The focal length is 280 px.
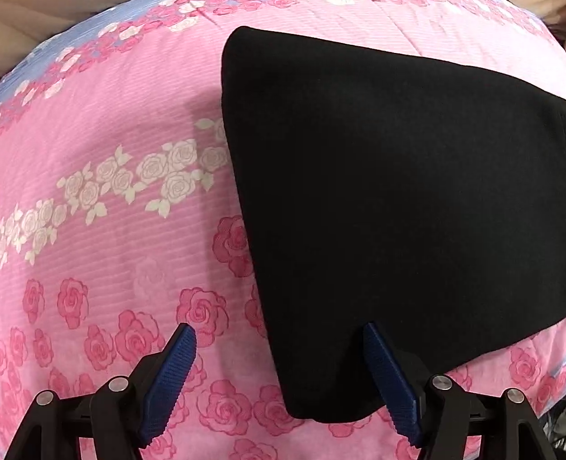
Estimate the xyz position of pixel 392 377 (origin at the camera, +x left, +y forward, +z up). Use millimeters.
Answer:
(-37, 78, -48)

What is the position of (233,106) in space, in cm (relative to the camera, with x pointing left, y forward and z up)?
(3.1, 16.1, 7.8)

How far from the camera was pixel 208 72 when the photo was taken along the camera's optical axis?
0.22 metres

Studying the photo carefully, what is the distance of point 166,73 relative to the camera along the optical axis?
22.5 cm

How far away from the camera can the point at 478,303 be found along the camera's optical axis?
0.385ft

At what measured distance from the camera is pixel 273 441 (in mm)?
128

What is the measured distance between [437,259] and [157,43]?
0.34 metres

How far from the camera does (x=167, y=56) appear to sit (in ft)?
0.77

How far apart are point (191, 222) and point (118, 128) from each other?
0.13 m

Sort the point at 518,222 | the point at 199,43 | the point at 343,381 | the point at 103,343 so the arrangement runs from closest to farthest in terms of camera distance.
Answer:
1. the point at 343,381
2. the point at 518,222
3. the point at 103,343
4. the point at 199,43

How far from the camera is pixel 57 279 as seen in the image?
0.545ft

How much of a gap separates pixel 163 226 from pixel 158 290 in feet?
0.14

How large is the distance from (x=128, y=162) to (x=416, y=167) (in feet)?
0.66

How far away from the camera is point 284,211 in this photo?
0.444 feet

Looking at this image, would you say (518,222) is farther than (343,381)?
Yes

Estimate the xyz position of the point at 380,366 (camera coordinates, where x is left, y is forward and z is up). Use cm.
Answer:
(-3.6, 9.0, -5.0)

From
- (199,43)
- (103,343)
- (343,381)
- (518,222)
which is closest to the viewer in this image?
(343,381)

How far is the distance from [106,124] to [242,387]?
24.7 centimetres

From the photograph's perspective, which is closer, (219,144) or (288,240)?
(288,240)

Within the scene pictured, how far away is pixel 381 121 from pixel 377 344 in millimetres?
111

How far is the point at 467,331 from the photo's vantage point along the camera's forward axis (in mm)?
116

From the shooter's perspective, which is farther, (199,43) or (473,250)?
(199,43)

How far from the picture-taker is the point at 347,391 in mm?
108
